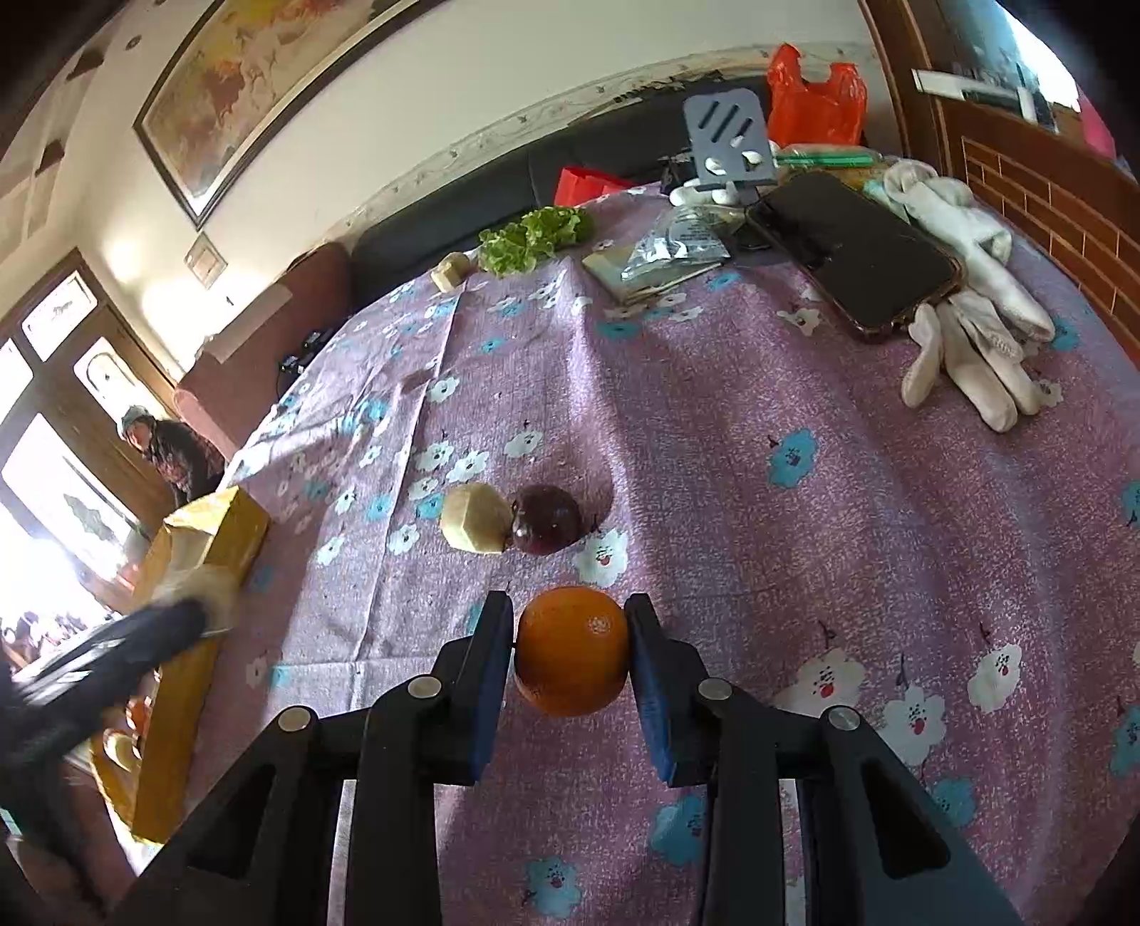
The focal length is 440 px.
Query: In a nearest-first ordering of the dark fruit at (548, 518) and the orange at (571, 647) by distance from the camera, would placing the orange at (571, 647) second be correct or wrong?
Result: wrong
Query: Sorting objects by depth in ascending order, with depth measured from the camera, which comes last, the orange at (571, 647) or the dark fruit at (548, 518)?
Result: the dark fruit
